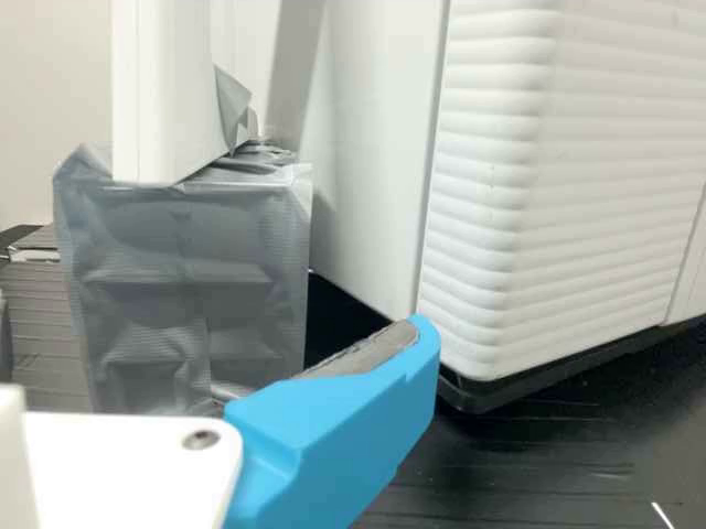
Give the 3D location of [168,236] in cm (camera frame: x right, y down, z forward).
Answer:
(-7.2, -1.1, 18.4)

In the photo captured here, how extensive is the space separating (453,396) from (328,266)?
4.03 inches

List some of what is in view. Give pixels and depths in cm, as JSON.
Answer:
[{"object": "smooth white post", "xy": [160, 89], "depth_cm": 15.6}]

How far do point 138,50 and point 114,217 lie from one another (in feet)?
0.20

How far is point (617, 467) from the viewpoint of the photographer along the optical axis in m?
0.20

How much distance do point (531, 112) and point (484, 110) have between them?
0.59 inches

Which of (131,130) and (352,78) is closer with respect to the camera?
(131,130)

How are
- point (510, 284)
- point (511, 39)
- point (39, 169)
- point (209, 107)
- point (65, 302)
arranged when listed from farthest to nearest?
point (39, 169)
point (65, 302)
point (209, 107)
point (510, 284)
point (511, 39)

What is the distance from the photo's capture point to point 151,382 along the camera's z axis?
0.676 feet

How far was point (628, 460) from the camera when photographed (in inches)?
8.06

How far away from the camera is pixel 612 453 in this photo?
0.21 m

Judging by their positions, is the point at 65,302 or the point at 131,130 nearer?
the point at 131,130

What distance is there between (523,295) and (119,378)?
16.7 centimetres

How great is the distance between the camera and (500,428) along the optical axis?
0.727 feet

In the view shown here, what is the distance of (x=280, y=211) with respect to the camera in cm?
18.3

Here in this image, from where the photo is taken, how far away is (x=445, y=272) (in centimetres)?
18.7

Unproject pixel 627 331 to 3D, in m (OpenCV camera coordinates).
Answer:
(0.125, 0.031, 0.225)

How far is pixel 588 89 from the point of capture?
0.521ft
